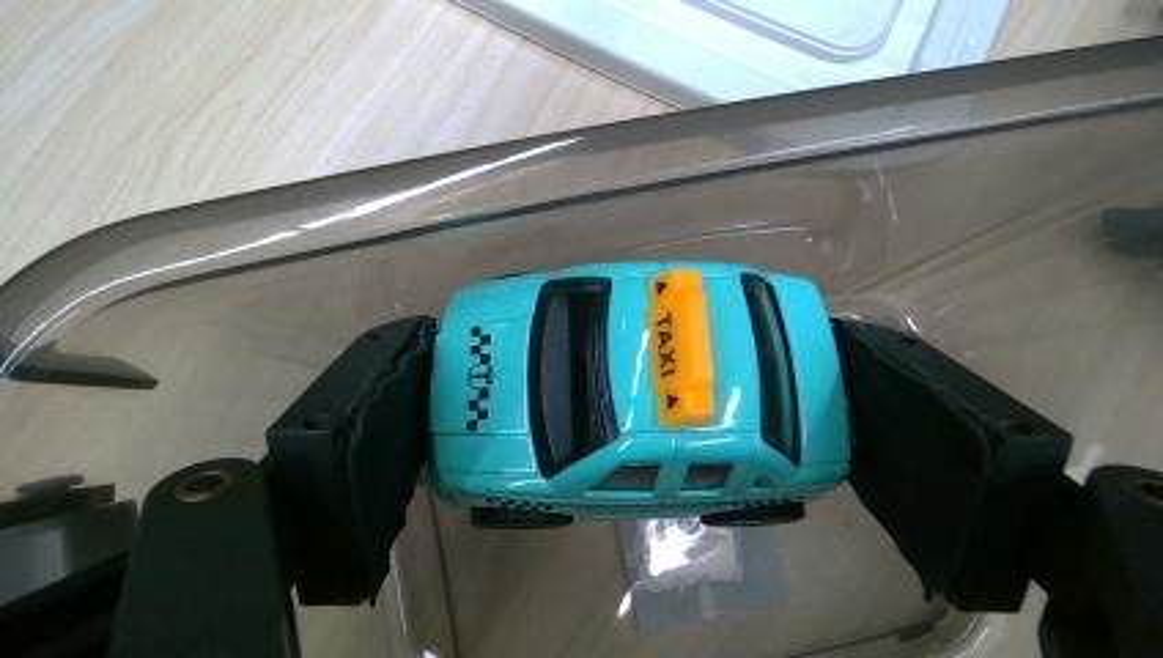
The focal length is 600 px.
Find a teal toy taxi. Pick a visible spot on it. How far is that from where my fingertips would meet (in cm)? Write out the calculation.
Where the fingertips would meet: at (632, 368), depth ≈ 11.4 cm
Teal toy taxi: at (640, 385), depth ≈ 8.1 cm
Forward = object depth - fingertip depth = 8.1 - 11.4 = -3.3 cm
Right of the fingertips ≈ -0.2 cm
Down from the fingertips ≈ 0.0 cm
Total distance = √(forward² + right² + down²) = √((-3.3)² + (-0.2)² + 0.0²) = 3.3 cm
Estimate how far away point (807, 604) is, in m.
0.200
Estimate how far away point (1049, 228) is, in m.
0.219
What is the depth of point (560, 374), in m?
0.085
